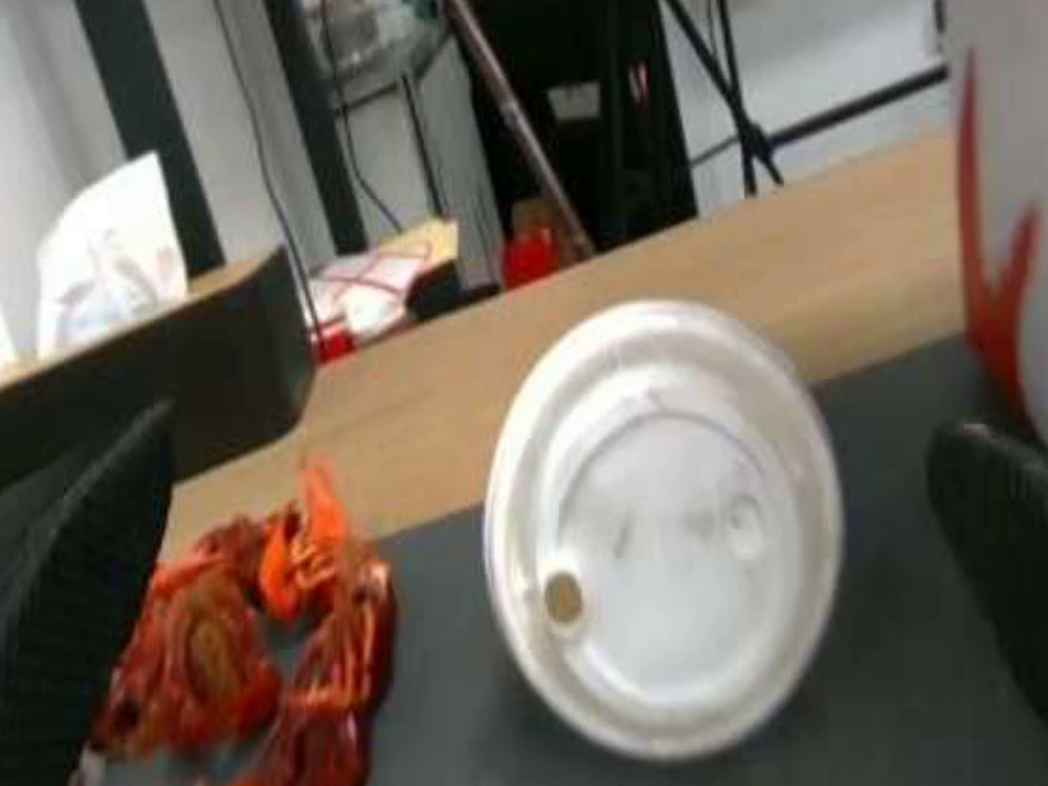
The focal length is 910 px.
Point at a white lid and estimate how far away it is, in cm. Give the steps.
Position in the image: (666, 513)
Endpoints: (484, 530), (840, 530)
Apparent span = 840 - 484 = 356 px
True span ~ 8.9 cm
Distance = focal length * true span / apparent span = 910 * 8.9 / 356 = 22.8 cm
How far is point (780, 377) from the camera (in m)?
0.23
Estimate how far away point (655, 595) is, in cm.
22.7
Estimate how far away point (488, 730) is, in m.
0.28
